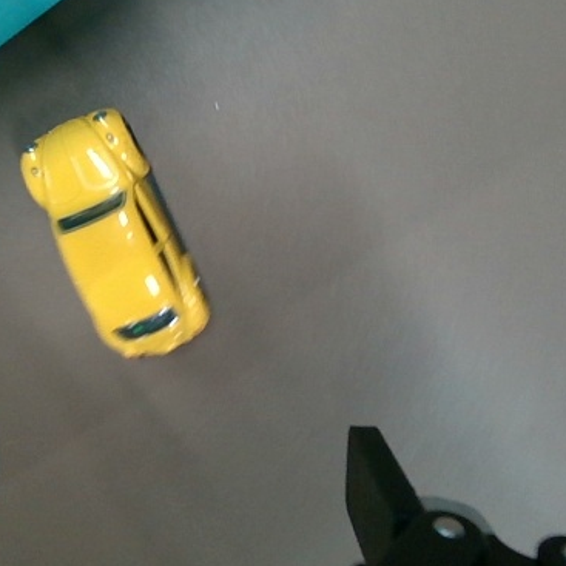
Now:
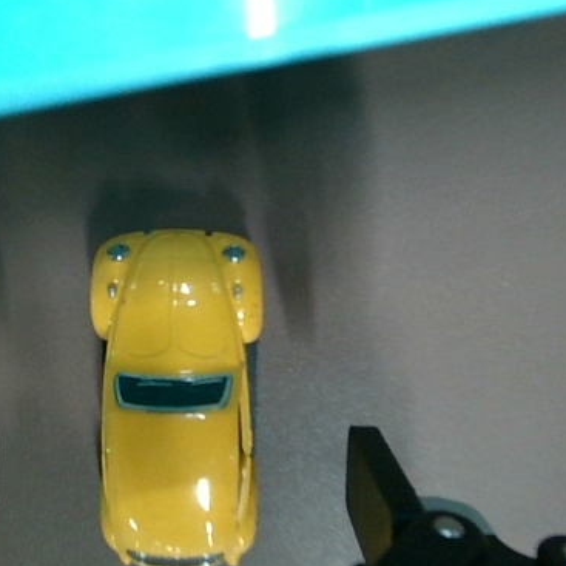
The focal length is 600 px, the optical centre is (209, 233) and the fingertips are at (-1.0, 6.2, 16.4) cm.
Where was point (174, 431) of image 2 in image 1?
[98, 232]
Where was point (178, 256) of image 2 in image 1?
[65, 133]
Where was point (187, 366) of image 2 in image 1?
[96, 196]
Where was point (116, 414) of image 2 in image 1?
[62, 241]
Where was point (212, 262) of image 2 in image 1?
[87, 127]
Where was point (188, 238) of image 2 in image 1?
[72, 121]
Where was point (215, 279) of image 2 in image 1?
[93, 136]
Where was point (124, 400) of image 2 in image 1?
[64, 229]
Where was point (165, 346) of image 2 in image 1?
[79, 190]
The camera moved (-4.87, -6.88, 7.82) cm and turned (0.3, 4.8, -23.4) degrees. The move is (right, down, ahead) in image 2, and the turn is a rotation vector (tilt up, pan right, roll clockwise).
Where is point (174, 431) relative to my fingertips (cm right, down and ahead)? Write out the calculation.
Match in image 1: (98, 232)
Lens distortion: small
Without the rotation = (98, 232) rotated by (-0.3, -4.8, 23.4) degrees = (56, 180)
Disparity in y = 180 - 431 = -251 px
Pixels from centre = 180 - 233 = -53 px
Depth = (focal length * move down - pixels from centre * move ahead) / disparity = (600 * (-6.88) - (-53) * 7.82) / (-251) = (-4128 - (-414.46)) / (-251) = -3713.54 / (-251) = 14.8 cm
Right of the camera = (x - centre x) * depth / focal length = (174 - 209) * 14.8 / 600 = -0.9 cm
Down from the camera = (y - centre y) * depth / focal length = (431 - 233) * 14.8 / 600 = 4.9 cm
Offset = (right, down, depth) - fingertips = (-0.9, 4.9, 14.8) - (-1.0, 6.2, 16.4) = (0.1, -1.3, -1.6) cm
Between the fingers? maybe
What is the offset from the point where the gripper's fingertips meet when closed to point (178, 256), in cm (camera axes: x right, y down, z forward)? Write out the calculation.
Match in image 1: (65, 133)
Lens distortion: small
Without the rotation = (65, 133) rotated by (-0.3, -4.8, 23.4) degrees = (65, 74)
Disparity in y = 74 - 256 = -182 px
Pixels from centre = 74 - 233 = -159 px
Depth = (focal length * move down - pixels from centre * move ahead) / disparity = (600 * (-6.88) - (-159) * 7.82) / (-182) = (-4128 - (-1243.38)) / (-182) = -2884.62 / (-182) = 15.8 cm
Right of the camera = (x - centre x) * depth / focal length = (178 - 209) * 15.8 / 600 = -0.8 cm
Down from the camera = (y - centre y) * depth / focal length = (256 - 233) * 15.8 / 600 = 0.6 cm
Offset = (right, down, depth) - fingertips = (-0.8, 0.6, 15.8) - (-1.0, 6.2, 16.4) = (0.2, -5.6, -0.6) cm
Between the fingers? no
